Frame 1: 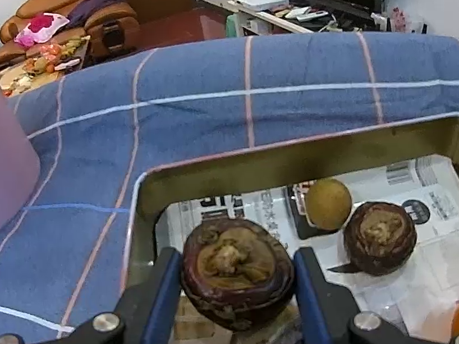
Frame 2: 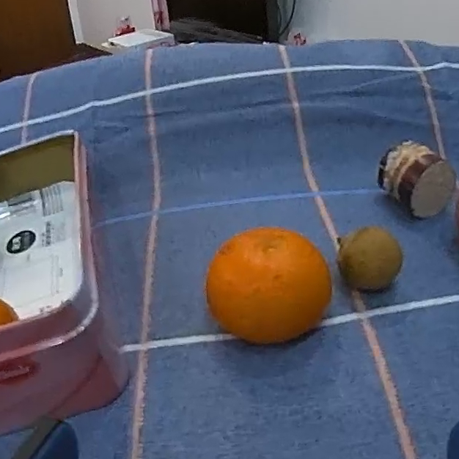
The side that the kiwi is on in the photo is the right.
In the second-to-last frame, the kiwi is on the right.
